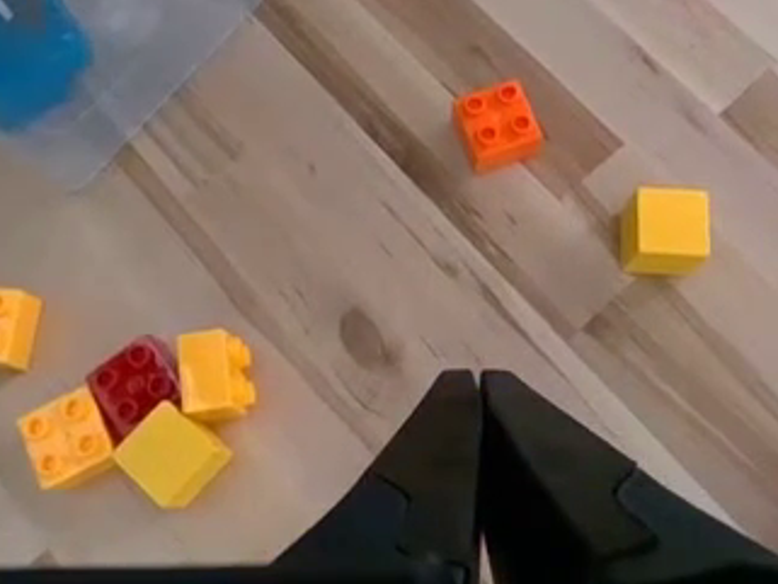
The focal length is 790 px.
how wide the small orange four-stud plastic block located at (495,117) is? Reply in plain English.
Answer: The small orange four-stud plastic block located at (495,117) measures 3.3 centimetres across.
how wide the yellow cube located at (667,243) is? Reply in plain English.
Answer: The yellow cube located at (667,243) measures 3.5 centimetres across.
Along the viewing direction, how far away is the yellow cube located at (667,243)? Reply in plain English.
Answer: The z-distance from the camera to the yellow cube located at (667,243) is 32.5 centimetres.
